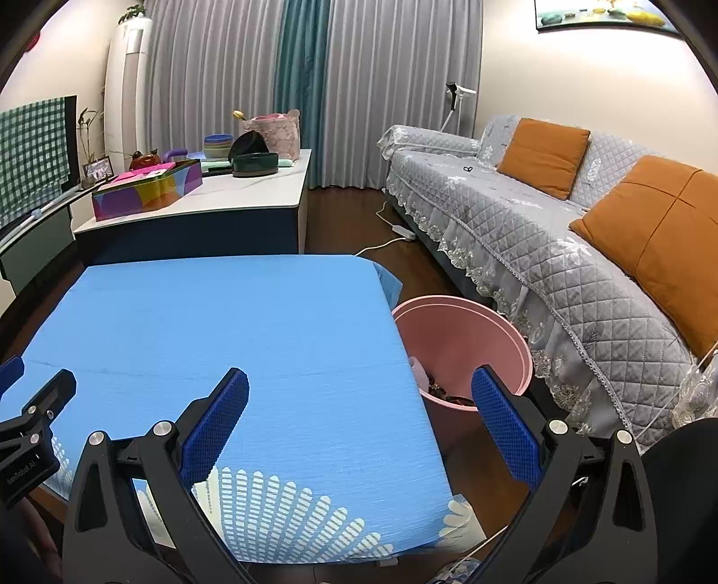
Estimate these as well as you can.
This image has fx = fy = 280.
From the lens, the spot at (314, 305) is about 0.40 meters away.
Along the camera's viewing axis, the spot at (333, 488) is 0.19 meters out.
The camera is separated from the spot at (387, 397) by 0.28 meters.
